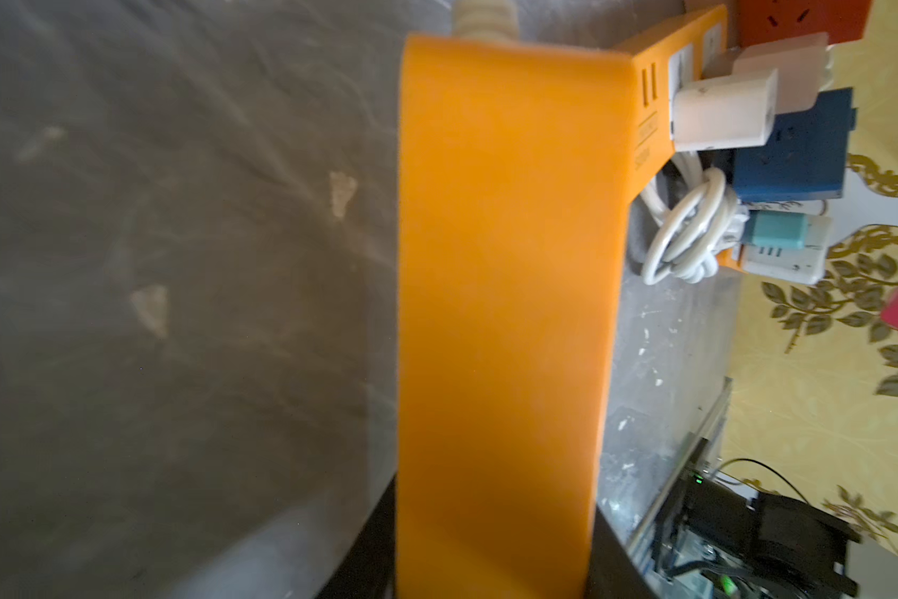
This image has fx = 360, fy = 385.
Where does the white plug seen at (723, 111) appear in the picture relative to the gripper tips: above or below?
above
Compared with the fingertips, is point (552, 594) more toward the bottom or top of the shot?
bottom
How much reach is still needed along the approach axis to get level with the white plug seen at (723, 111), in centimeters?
10.2
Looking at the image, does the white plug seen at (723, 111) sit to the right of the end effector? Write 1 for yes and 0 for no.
1
